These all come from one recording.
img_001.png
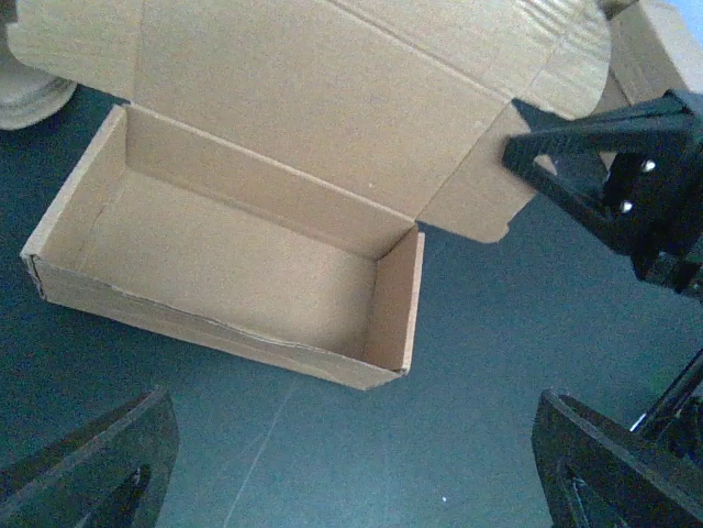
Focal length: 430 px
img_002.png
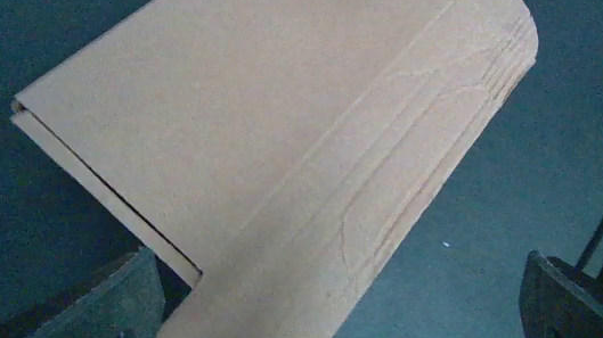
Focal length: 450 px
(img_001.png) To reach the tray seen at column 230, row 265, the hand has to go left.
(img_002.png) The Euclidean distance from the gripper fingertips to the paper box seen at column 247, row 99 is 98 mm.
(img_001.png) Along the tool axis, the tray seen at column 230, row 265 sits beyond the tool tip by 164 mm.
